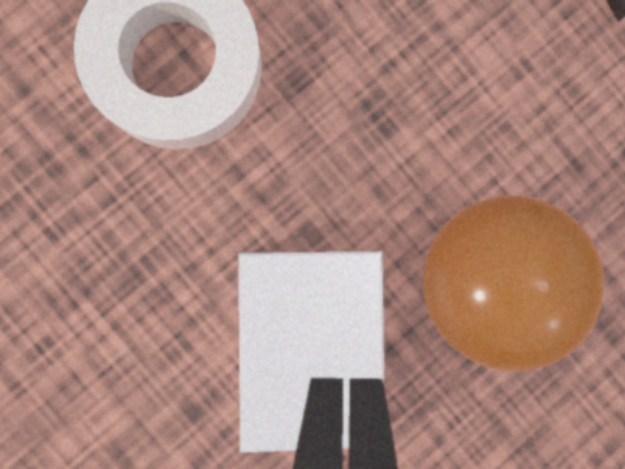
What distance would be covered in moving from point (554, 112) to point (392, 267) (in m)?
0.084

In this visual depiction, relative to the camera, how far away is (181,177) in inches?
9.36

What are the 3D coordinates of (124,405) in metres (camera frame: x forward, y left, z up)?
(0.235, 0.066, -0.060)

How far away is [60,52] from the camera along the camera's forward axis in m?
0.238

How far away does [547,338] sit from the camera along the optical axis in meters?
0.187

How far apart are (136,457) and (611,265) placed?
187 millimetres

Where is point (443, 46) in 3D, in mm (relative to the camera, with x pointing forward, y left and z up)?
(242, -49, 70)

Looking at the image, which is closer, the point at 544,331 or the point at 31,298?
the point at 544,331

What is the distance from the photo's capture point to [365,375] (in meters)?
0.211

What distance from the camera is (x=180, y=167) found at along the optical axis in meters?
0.238

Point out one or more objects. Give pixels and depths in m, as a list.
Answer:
- box [304, 336]: 0.211 m
- ball [513, 283]: 0.184 m

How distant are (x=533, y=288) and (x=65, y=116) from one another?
16.9 centimetres

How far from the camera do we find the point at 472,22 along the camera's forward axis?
243 mm

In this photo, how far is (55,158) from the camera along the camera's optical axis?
0.237m

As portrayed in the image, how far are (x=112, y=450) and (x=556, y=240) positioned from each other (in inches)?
6.53

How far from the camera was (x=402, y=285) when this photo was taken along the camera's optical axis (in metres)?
0.239

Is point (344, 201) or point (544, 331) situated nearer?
point (544, 331)
